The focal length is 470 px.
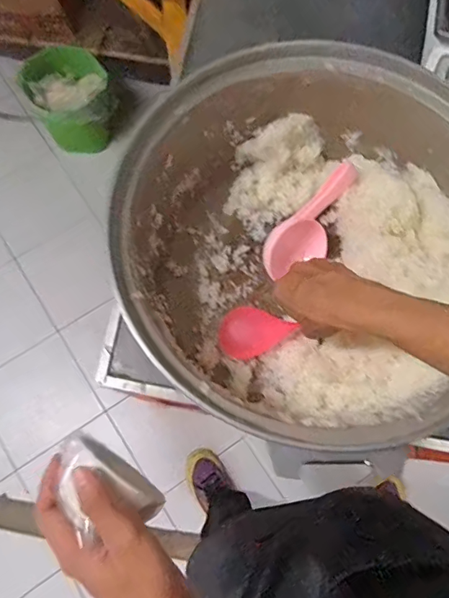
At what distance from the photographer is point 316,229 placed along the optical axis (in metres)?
0.636

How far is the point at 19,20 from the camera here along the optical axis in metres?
1.459

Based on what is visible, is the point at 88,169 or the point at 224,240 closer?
the point at 224,240

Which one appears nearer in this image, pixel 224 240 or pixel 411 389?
pixel 411 389

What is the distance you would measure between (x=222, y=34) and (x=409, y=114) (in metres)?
0.543

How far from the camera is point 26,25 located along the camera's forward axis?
1.469 meters

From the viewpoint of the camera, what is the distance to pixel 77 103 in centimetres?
150.0

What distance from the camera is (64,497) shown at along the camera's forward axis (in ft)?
1.188

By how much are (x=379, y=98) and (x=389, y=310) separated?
329mm

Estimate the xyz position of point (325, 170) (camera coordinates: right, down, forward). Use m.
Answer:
(0.153, -0.194, 0.700)

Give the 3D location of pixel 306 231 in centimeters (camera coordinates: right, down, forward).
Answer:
(11.0, -9.1, 62.8)

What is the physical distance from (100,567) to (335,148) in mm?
612

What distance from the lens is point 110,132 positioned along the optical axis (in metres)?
1.582

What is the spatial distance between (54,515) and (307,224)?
1.469 ft

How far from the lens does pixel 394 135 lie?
63.7cm

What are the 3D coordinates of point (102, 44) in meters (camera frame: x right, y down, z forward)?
(-0.397, -0.829, 1.515)

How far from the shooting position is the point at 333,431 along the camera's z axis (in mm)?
470

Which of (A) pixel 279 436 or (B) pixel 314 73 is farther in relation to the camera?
(B) pixel 314 73

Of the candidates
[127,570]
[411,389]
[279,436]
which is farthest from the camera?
[411,389]

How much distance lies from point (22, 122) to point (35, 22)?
12.90 inches

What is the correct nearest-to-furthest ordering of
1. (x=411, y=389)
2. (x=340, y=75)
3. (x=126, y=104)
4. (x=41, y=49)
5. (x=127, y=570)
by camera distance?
1. (x=127, y=570)
2. (x=411, y=389)
3. (x=340, y=75)
4. (x=41, y=49)
5. (x=126, y=104)

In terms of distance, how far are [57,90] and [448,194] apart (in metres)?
1.286

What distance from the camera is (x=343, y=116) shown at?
0.655 metres
